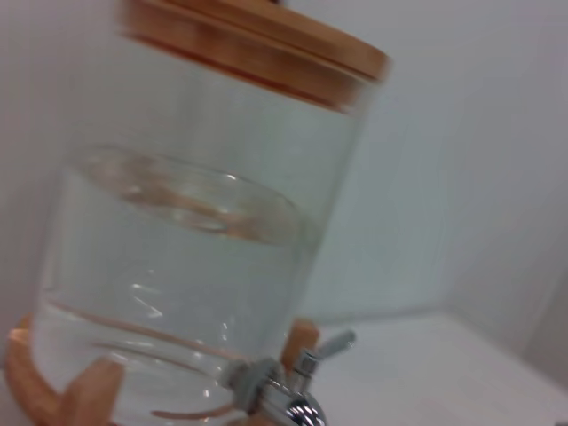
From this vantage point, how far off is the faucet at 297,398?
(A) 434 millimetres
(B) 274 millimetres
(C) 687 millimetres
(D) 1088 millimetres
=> (B) 274 millimetres
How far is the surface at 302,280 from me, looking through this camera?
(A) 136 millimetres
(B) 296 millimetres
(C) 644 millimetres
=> (C) 644 millimetres
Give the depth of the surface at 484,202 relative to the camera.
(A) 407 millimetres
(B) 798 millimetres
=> (B) 798 millimetres
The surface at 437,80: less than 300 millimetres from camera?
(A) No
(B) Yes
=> (A) No
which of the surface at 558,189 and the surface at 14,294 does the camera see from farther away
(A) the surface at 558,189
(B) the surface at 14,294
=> (A) the surface at 558,189
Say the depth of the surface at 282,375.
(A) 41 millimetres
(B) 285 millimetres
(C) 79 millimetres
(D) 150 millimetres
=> (B) 285 millimetres
